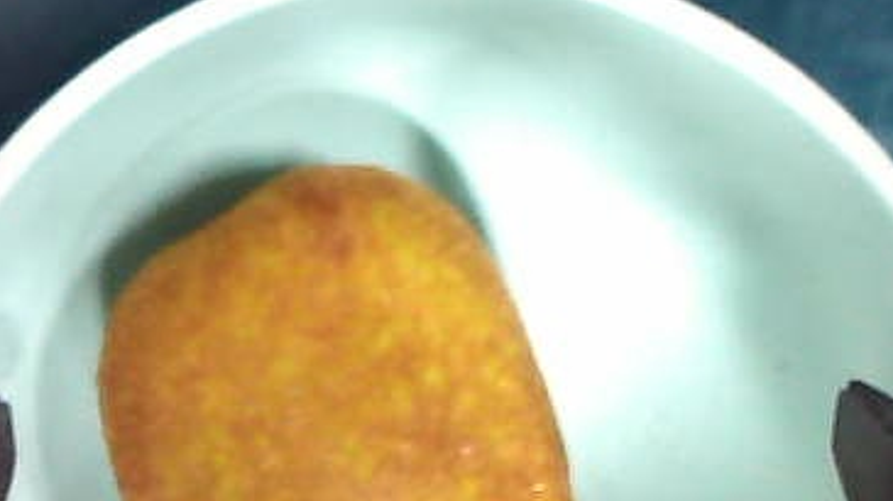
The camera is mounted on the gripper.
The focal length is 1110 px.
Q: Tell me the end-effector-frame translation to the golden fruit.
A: 11 mm to the left / 7 mm down / 4 mm forward.
